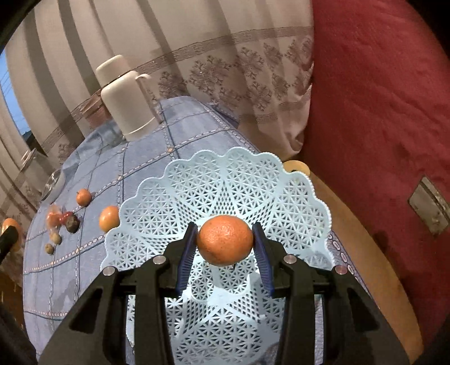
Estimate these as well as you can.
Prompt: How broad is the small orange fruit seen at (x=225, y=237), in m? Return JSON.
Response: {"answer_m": 0.04}

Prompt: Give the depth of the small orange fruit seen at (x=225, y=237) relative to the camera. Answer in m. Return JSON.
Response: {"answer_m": 0.10}

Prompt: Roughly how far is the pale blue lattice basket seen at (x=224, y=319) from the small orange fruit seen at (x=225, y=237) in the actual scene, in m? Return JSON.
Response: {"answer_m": 0.09}

